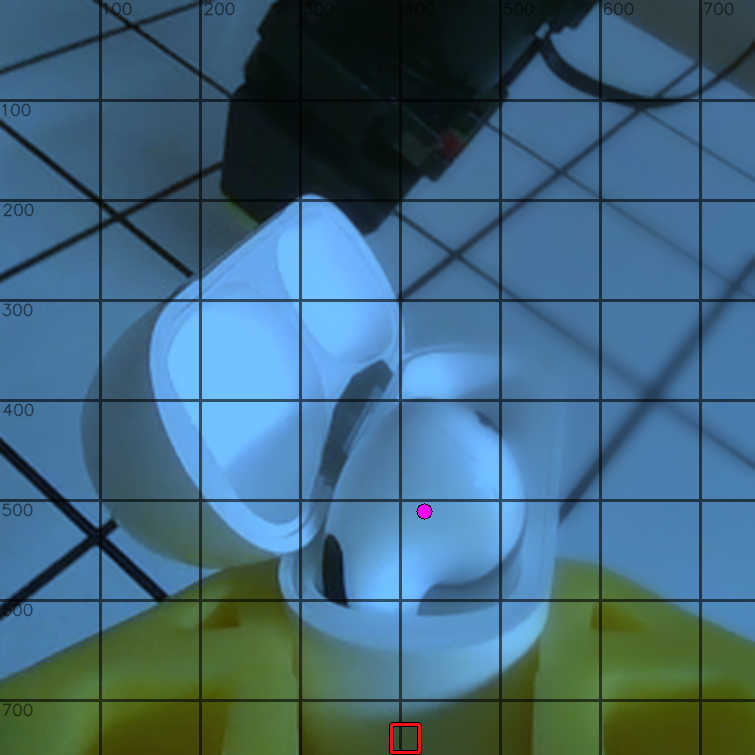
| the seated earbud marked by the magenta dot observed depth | 8 centimeters |
